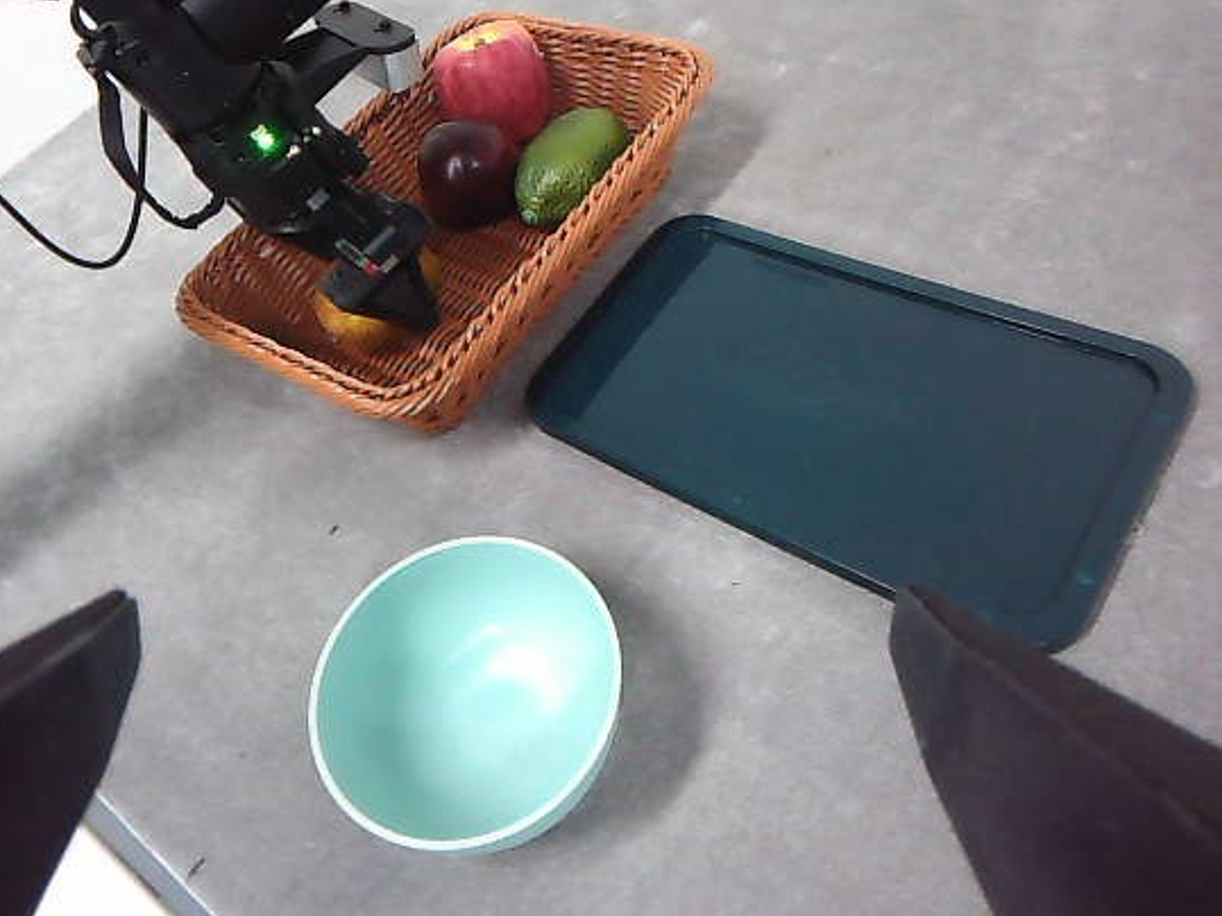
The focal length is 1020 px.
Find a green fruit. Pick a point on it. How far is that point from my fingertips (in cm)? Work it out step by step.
Where the fingertips would meet: at (523, 621), depth ≈ 12.3 cm
Green fruit: at (570, 164), depth ≈ 55.0 cm
Ahead = object depth - fingertip depth = 55.0 - 12.3 = 42.7 cm
Right of the fingertips ≈ 2.9 cm
Down from the fingertips ≈ -14.3 cm
Total distance = sqrt(ahead^2 + right^2 + down^2) = sqrt(42.7^2 + 2.9^2 + (-14.3)^2) = 45.1 cm
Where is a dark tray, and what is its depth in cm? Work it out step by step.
Pixel: (860, 413)
Edge pixels: (578, 320), (1144, 514)
Size in the image = sqrt((1144 - 578)^2 + (514 - 320)^2) = 598 px
Actual size ≈ 27.1 cm
Depth = focal length * actual size / size in the image = 1020 * 27.1 / 598 = 46.2 cm
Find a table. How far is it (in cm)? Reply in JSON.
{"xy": [905, 19], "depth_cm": 65.3}
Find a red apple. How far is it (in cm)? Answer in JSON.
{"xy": [493, 73], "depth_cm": 59.6}
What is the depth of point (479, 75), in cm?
59.7
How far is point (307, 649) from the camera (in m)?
0.470
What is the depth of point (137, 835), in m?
0.433
